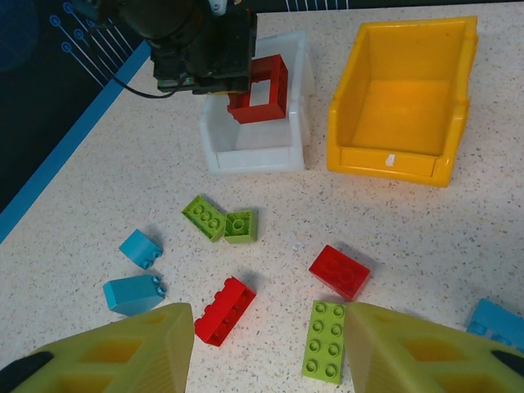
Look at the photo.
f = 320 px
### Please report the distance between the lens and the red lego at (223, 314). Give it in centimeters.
The camera is 30 centimeters from the red lego at (223, 314).

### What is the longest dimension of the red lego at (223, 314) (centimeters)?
Roughly 6 centimeters.

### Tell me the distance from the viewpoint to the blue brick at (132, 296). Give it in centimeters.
It's 34 centimeters away.

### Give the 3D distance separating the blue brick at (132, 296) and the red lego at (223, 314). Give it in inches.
About 4 inches.

